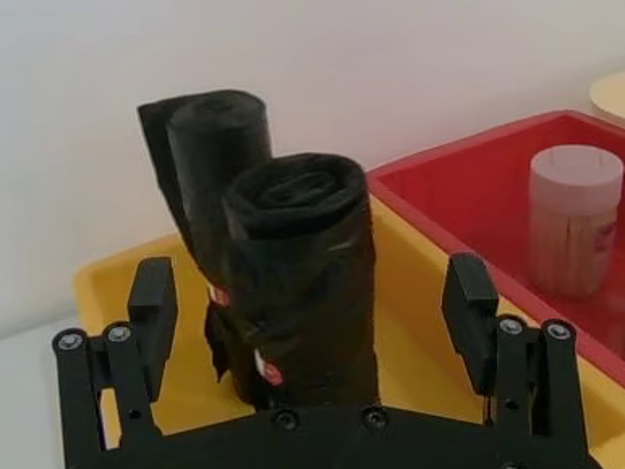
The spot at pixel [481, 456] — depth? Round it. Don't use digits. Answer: eleven centimetres
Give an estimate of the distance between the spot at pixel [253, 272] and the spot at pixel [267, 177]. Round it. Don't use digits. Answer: four centimetres
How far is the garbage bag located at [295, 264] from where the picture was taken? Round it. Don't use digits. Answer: twenty centimetres
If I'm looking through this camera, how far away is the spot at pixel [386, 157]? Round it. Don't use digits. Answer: fifty centimetres
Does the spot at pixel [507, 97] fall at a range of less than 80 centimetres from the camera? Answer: yep
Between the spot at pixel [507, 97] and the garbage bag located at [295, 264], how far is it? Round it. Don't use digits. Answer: forty centimetres
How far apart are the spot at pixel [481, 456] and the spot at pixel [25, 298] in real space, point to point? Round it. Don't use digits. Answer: thirty-seven centimetres
